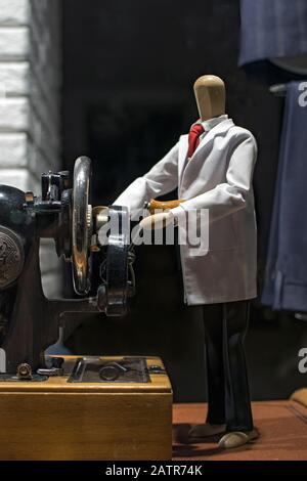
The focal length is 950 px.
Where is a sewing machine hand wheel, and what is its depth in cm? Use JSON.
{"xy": [81, 225], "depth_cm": 89.9}
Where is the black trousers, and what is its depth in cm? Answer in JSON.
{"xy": [227, 365], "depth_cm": 102.9}
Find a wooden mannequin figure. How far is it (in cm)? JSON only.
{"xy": [228, 253], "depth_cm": 101.7}
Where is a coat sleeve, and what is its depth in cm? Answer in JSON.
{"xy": [231, 184], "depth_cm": 97.6}
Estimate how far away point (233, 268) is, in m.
1.018
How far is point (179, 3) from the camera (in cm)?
116.8
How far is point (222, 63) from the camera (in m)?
1.171
